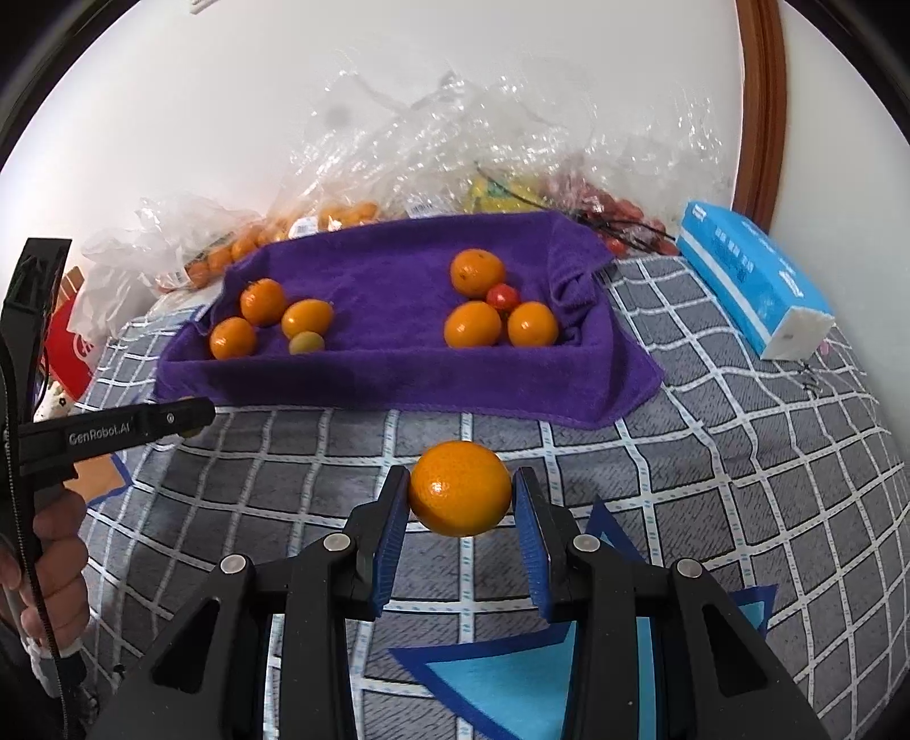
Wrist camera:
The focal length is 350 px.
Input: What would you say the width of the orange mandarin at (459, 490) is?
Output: My estimate is 3.4 centimeters.
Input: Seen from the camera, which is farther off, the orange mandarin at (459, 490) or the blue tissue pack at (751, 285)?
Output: The blue tissue pack lies farther out.
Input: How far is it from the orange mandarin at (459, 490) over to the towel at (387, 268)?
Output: Around 26.9 centimeters.
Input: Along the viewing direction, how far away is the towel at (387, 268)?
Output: I'd say 31.9 centimeters.
